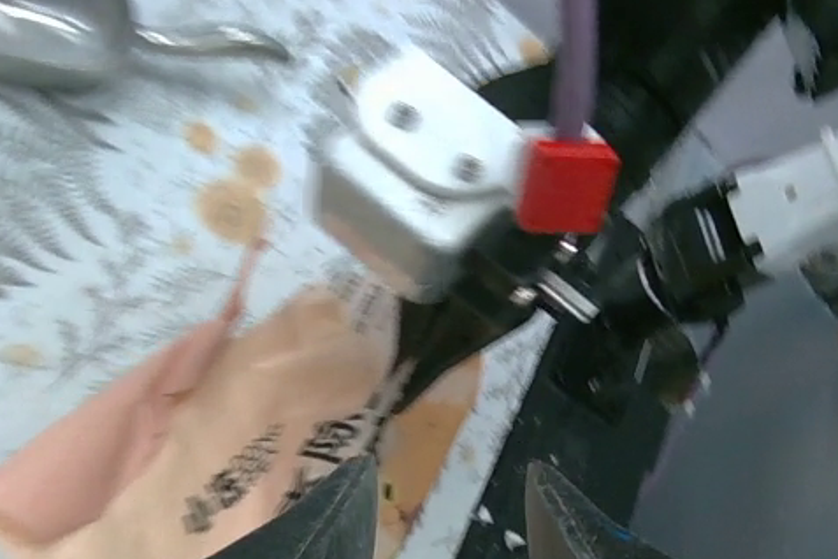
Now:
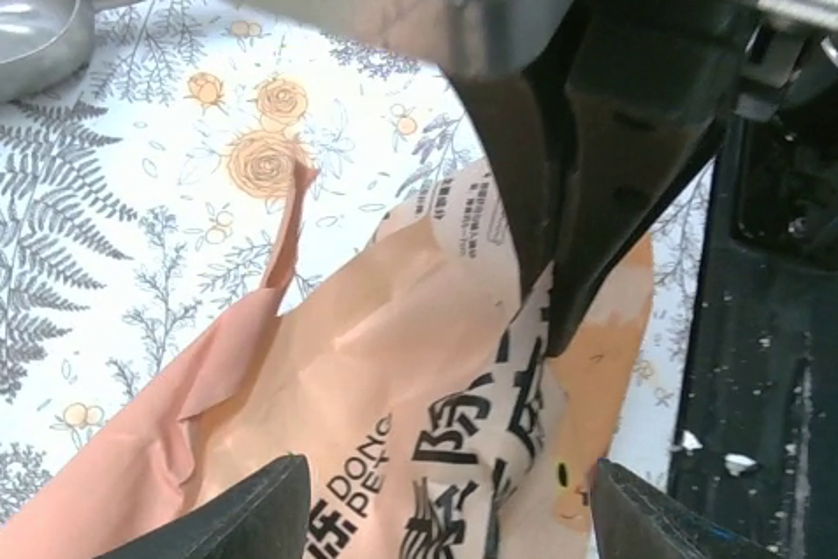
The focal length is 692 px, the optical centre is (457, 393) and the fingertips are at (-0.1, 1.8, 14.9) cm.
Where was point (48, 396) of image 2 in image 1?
out of view
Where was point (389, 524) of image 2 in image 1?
[270, 493]
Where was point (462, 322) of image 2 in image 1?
[345, 375]
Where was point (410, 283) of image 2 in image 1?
[315, 340]
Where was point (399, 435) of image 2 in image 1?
[289, 437]
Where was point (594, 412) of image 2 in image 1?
[421, 460]
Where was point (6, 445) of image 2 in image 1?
out of view
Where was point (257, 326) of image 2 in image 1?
[215, 342]
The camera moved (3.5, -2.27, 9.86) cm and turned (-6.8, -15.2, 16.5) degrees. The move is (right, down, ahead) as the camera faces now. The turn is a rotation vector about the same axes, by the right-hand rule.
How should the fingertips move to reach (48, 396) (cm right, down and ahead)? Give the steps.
Match in image 1: out of view, so can't triangulate
Depth by eye ≈ 29.9 cm
Right of the camera ≈ -17.9 cm
Down from the camera ≈ 0.1 cm
From the fingertips = (right, down, depth) - fingertips = (-17.9, 0.1, 29.9) - (-0.1, 1.8, 14.9) = (-17.8, -1.7, 15.0) cm
Would the fingertips close on that exact spot? no
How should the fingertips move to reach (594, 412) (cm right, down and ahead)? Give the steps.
Match in image 1: (421, 460)
Lens distortion: small
Without the rotation = (421, 460) rotated by (6.8, 15.2, -16.5) degrees = (613, 360)
Parallax in y = 360 - 412 = -52 px
Pixels from centre = 360 - 393 = -33 px
Depth = (focal length * move down - pixels from centre * move ahead) / parallax = (692 * (-2.27) - (-33) * 9.86) / (-52) = (-1570.84 - (-325.38)) / (-52) = -1245.46 / (-52) = 24.0 cm
Right of the camera = (x - centre x) * depth / focal length = (594 - 457) * 24.0 / 692 = 4.8 cm
Down from the camera = (y - centre y) * depth / focal length = (412 - 393) * 24.0 / 692 = 0.7 cm
From the fingertips = (right, down, depth) - fingertips = (4.8, 0.7, 24.0) - (-0.1, 1.8, 14.9) = (4.9, -1.1, 9.1) cm
Would the fingertips close on that exact spot? no
